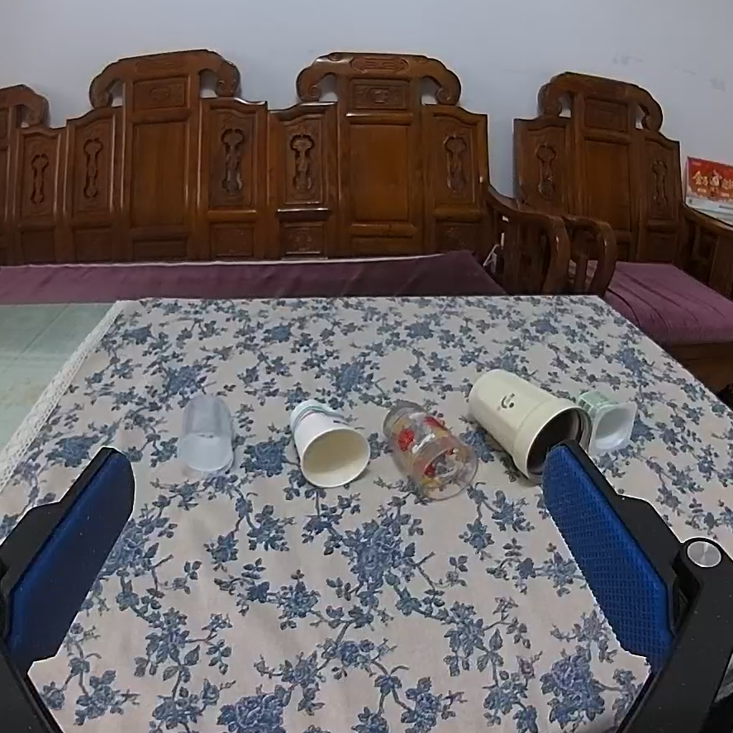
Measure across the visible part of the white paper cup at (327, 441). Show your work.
True size ≈ 6.5 cm
Endpoints: (296, 450), (360, 433)
Size in pixels = √((360 − 296)² + (450 − 433)²) = 66 px
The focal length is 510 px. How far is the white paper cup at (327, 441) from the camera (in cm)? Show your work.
Depth = focal length × true size / size in pixels = 510 × 6.5 / 66 = 50.2 cm
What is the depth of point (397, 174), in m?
1.560
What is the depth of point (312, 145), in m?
1.540
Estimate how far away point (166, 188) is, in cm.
154.0
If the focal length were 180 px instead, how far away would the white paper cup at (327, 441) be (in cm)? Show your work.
Depth = focal length × true size / size in pixels = 180 × 6.5 / 66 = 17.7 cm
